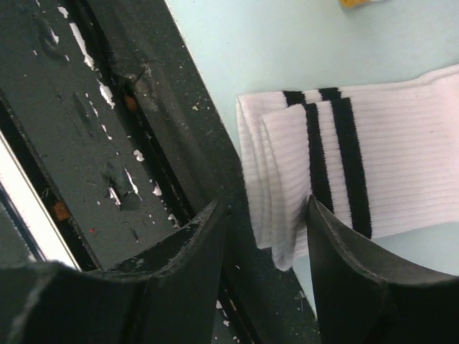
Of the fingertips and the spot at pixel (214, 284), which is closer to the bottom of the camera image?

The spot at pixel (214, 284) is nearer the bottom of the camera image than the fingertips.

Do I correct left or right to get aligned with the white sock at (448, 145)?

Right, no doubt.

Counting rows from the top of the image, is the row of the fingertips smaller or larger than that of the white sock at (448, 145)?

The row number is larger for the fingertips.

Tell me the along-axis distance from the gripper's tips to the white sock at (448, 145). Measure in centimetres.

About 2.8 cm, forward only.

